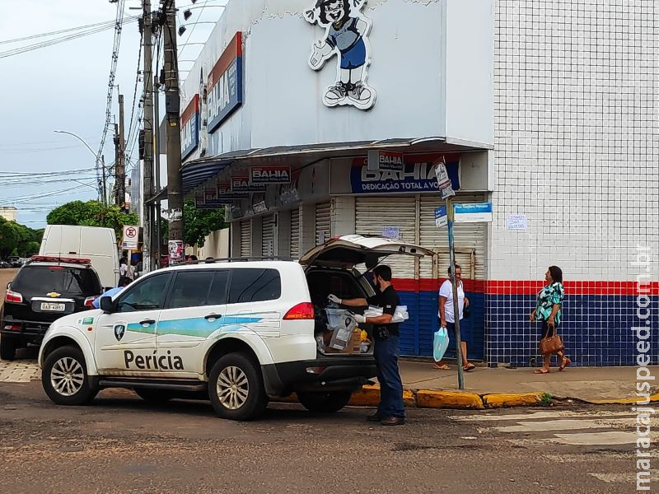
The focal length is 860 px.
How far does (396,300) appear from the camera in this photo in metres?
9.87

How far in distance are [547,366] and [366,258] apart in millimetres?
4528

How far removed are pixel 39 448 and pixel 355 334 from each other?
148 inches

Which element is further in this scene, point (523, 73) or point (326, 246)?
point (523, 73)

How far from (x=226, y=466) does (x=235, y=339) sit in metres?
2.57

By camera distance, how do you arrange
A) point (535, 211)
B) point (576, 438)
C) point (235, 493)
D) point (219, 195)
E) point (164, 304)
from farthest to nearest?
point (219, 195), point (535, 211), point (164, 304), point (576, 438), point (235, 493)

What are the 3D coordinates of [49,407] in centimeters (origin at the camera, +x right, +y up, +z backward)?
(-353, -202, -1087)

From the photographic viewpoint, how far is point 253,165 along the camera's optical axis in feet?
55.1

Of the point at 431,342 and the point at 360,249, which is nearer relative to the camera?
the point at 360,249

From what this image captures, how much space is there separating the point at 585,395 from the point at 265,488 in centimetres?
658

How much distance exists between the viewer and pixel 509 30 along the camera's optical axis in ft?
48.0

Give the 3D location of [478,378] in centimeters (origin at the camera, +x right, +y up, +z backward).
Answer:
(228, -202, -1320)

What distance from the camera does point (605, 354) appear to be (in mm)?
14727

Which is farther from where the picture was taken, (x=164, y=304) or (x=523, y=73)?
(x=523, y=73)

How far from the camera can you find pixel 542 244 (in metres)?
14.6

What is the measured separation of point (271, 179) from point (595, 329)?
6.90 m

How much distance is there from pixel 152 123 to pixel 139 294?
57.6ft

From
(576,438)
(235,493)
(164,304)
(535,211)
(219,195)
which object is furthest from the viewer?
(219,195)

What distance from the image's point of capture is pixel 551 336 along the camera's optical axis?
44.3 ft

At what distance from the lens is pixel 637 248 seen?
48.6 feet

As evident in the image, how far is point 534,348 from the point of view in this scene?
47.7ft

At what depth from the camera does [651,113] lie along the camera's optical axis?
49.0 ft

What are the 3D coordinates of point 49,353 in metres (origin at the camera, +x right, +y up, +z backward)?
(-3.69, -1.41, -11.34)
